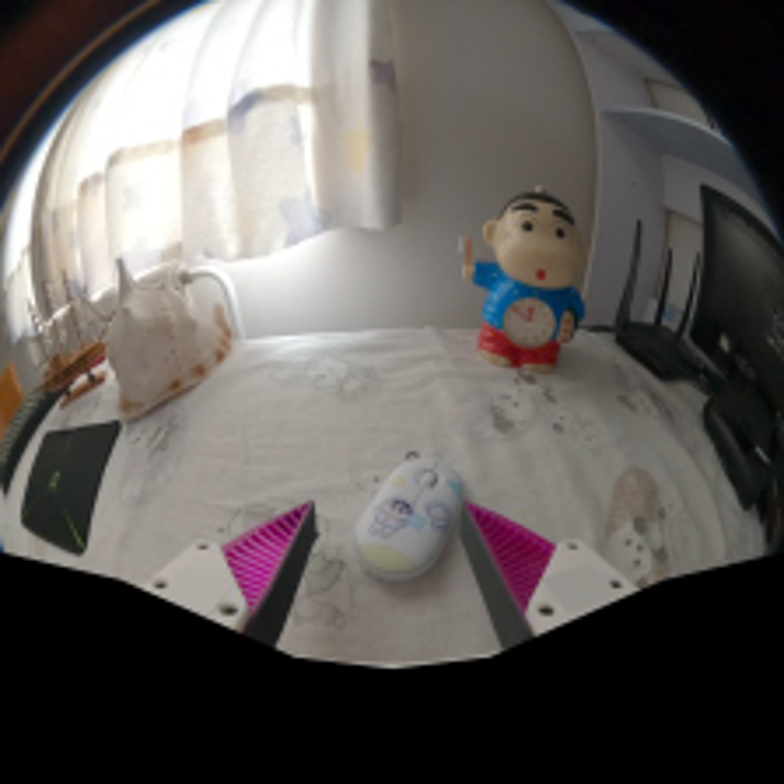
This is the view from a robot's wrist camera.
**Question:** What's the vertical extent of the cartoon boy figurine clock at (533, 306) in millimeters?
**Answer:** approx. 205 millimetres

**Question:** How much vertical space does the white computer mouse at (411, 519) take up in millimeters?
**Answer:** approx. 24 millimetres

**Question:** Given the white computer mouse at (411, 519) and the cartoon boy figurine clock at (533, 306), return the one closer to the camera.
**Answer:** the white computer mouse

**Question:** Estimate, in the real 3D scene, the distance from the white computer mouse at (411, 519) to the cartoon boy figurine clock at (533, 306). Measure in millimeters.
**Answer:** approx. 269 millimetres

